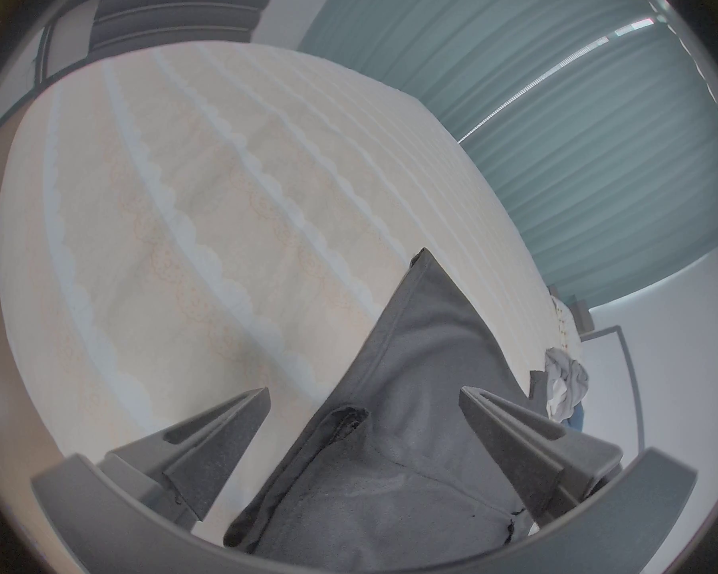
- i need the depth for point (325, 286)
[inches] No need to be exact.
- Roughly 6in
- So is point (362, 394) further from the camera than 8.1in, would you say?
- Nope
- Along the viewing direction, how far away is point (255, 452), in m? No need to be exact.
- Roughly 0.08m
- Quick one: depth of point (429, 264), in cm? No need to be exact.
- Roughly 22cm
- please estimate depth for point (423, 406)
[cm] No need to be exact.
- Roughly 15cm
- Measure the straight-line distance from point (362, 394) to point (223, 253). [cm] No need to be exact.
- Roughly 13cm
